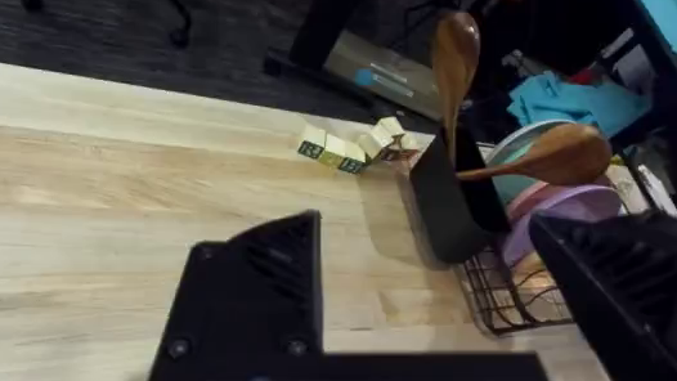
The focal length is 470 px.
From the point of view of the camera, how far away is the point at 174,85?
1.771m

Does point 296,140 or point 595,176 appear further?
point 296,140

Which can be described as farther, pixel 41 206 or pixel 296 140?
pixel 296 140

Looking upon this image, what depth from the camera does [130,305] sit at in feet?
1.474

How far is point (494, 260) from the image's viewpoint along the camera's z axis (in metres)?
0.689

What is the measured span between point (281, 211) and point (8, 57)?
4.854 ft

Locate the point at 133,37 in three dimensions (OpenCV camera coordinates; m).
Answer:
(-0.803, -0.596, 1.809)

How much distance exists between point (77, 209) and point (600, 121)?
1.995 m

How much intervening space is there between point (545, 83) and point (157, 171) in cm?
194.5

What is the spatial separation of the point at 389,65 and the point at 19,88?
6.437 feet

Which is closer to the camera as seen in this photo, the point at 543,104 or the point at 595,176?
the point at 595,176

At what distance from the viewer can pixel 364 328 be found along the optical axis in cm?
54.5

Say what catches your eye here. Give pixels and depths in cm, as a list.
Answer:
- table (74, 209): 47.5 cm
- black utensil holder (445, 209): 57.6 cm

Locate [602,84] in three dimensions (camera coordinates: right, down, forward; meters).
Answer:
(1.146, -0.461, 2.062)

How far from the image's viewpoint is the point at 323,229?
1.946ft

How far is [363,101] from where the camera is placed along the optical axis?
85.28 inches

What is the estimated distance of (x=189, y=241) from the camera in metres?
0.510

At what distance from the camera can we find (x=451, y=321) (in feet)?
1.983
